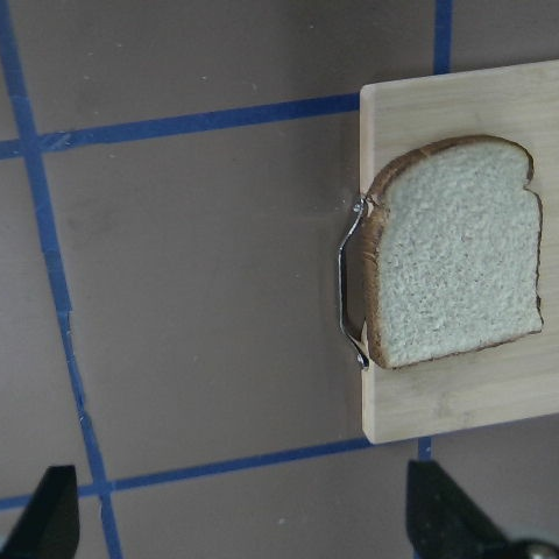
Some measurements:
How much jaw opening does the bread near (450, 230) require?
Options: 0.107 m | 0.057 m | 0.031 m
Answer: 0.107 m
